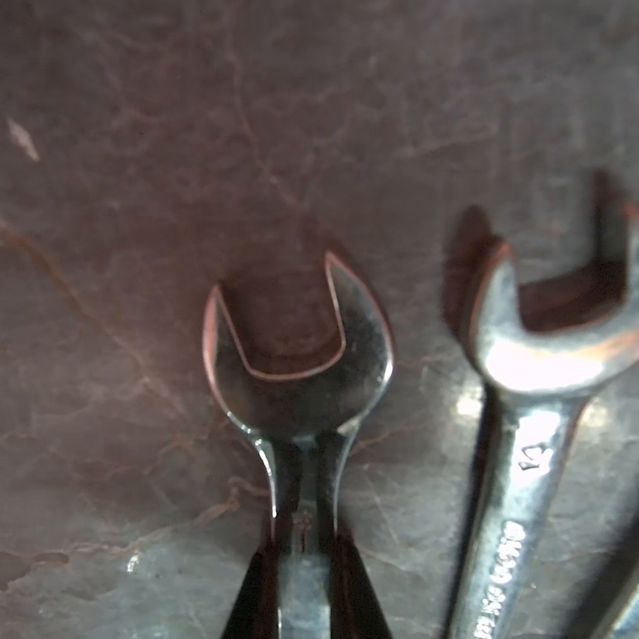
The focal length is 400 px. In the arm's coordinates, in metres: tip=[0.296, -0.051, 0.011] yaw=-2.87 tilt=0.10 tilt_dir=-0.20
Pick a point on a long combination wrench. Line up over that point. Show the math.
Long combination wrench: pixel (544, 371)
Spot straight below the gripper: (305, 565)
Gap right in the image ~ 0.039 m
Gap up in the image ~ 0.055 m
Image right, in the arm's axes = (cos(yaw), sin(yaw)) = (cos(-2.87), sin(-2.87)) = (-0.963, -0.268)
Image up, in the arm's axes = (-sin(yaw), cos(yaw)) = (0.268, -0.963)
Move = gap right * image right + gap up * image up = 0.039 * (-0.963, -0.268) + 0.055 * (0.268, -0.963) = (-0.023, -0.063) m
Goal = tip + move = (0.296, -0.051) + (-0.023, -0.063) = (0.273, -0.114) m
Length of the move = sqrt((-0.023)**2 + (-0.063)**2) = 0.067 m
Lined up already (within 0.02 m)? 0.067 >= 0.02, so no
